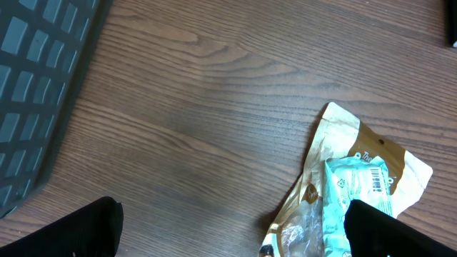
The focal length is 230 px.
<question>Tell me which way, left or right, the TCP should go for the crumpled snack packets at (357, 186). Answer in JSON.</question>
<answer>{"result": "right"}</answer>
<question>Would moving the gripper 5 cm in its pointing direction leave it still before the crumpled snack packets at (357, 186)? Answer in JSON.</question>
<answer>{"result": true}</answer>
